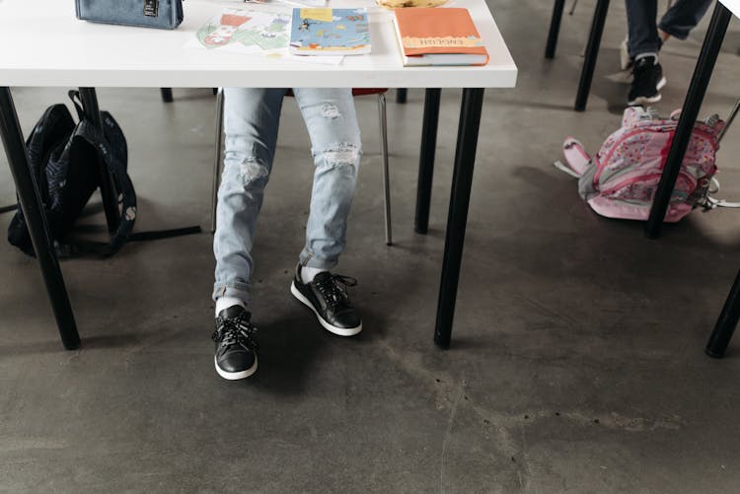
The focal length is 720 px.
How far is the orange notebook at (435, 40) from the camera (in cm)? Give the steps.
Endpoints: (397, 37), (481, 38)
Physical size: about 14.6 cm
Size in the image = sqrt((481 - 397)^2 + (38 - 37)^2) = 84 px
Depth = focal length * physical size / size in the image = 720 * 14.6 / 84 = 125.1 cm
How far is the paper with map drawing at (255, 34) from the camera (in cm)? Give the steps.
Endpoints: (188, 39), (344, 58)
Physical size: about 28.0 cm
Size in the image = sqrt((344 - 188)^2 + (58 - 39)^2) = 157 px
Depth = focal length * physical size / size in the image = 720 * 28.0 / 157 = 128.4 cm
